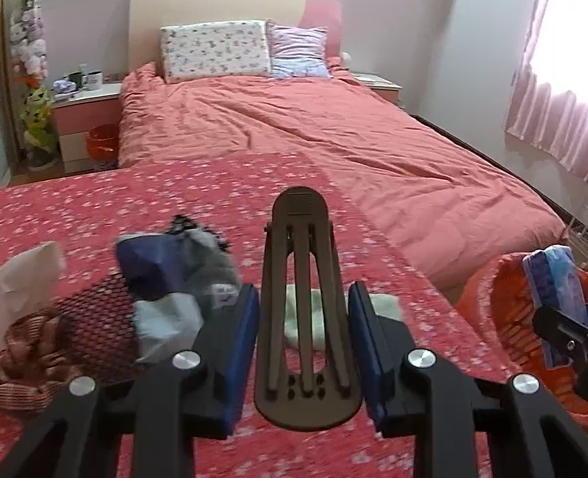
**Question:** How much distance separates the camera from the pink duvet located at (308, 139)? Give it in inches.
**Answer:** The depth is 50.8 in.

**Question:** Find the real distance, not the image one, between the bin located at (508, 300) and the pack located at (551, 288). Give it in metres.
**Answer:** About 0.333 m apart.

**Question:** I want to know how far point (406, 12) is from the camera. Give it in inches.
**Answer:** Close to 92.8 in.

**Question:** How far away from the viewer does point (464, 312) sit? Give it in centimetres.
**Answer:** The depth is 36.5 cm.

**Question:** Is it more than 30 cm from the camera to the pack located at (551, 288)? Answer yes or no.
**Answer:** No

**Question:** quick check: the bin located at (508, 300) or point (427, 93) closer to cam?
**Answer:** The bin located at (508, 300) is in front.

